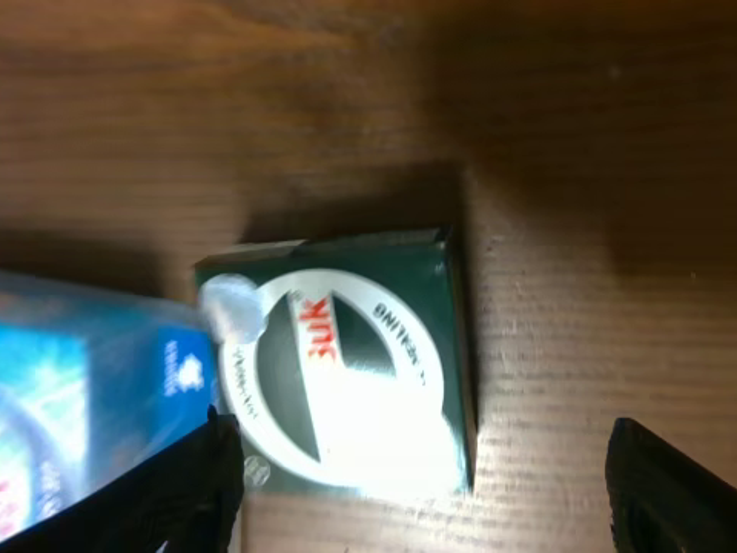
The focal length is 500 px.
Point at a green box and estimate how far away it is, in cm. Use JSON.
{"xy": [344, 375], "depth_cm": 11.8}
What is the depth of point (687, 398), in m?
0.13
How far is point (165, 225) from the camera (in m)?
0.14
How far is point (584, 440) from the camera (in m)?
0.14
